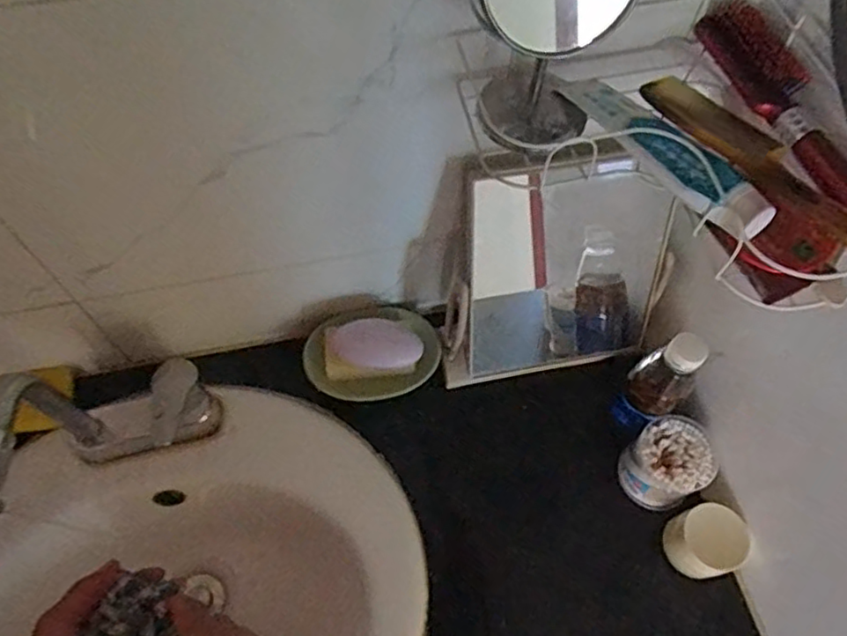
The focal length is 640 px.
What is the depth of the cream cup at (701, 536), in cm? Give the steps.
Opposite edges: (661, 541), (751, 541)
Physical size ≈ 8.6 cm
Apparent size = 751 - 661 = 90 px
Distance from the camera = focal length × physical size / apparent size = 640 × 8.6 / 90 = 61.2 cm
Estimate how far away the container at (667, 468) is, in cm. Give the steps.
Opposite edges: (621, 488), (707, 436)
Physical size ≈ 10.3 cm
Apparent size = √((707 - 621)² + (488 - 436)²) = 100 px
Distance from the camera = focal length × physical size / apparent size = 640 × 10.3 / 100 = 65.9 cm
